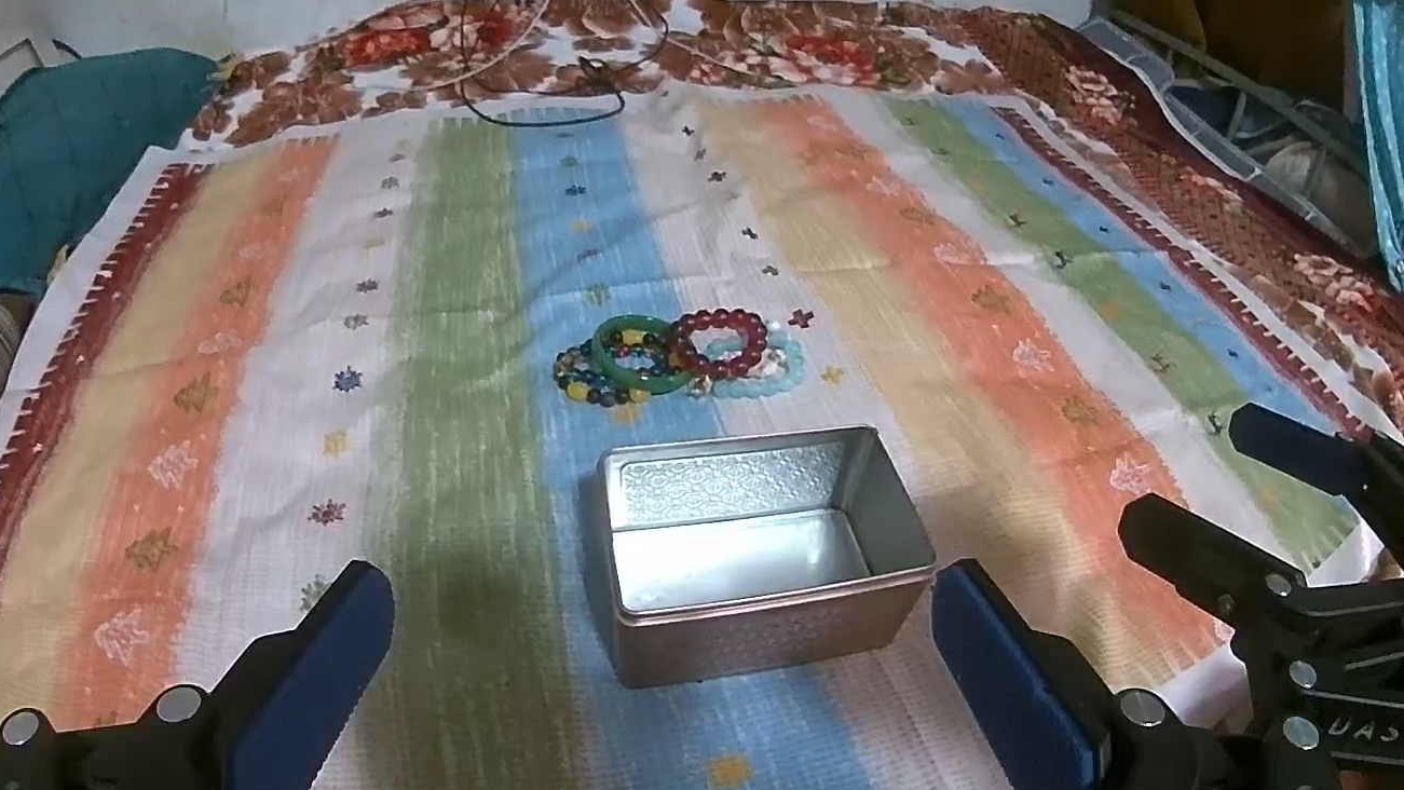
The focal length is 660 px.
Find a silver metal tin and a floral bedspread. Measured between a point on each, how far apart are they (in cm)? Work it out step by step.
Silver metal tin: at (745, 550), depth ≈ 34.5 cm
Floral bedspread: at (1038, 58), depth ≈ 97.3 cm
Difference in the image plane ≈ 94.4 cm
Depth difference = 97.3 − 34.5 = 62.8 cm
Straight-line distance = √(difference in the image plane² + depth difference²) = √(94.4² + 62.8²) = 113.4 cm
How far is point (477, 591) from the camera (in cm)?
31.6
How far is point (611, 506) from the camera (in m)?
0.331
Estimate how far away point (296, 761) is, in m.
0.072
